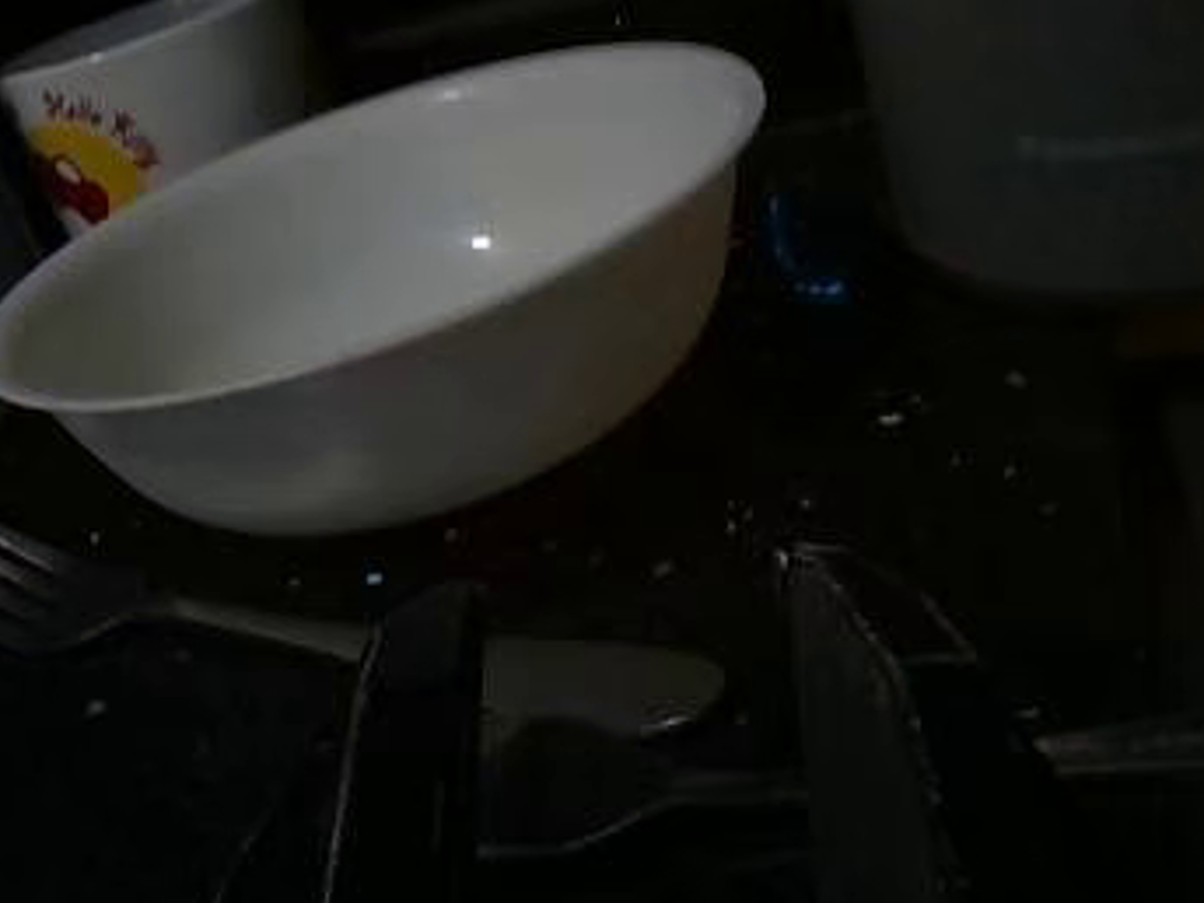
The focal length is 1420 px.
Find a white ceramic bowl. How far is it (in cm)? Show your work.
Position in the image: (484, 330)
Endpoints: (63, 419), (730, 197)
Span in pixels = sqrt((730 - 63)^2 + (419 - 197)^2) = 703 px
True span: about 11.7 cm
Distance from the camera = focal length * true span / span in pixels = 1420 * 11.7 / 703 = 23.6 cm
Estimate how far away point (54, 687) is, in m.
0.242
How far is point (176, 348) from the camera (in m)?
0.309
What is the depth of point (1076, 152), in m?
0.248
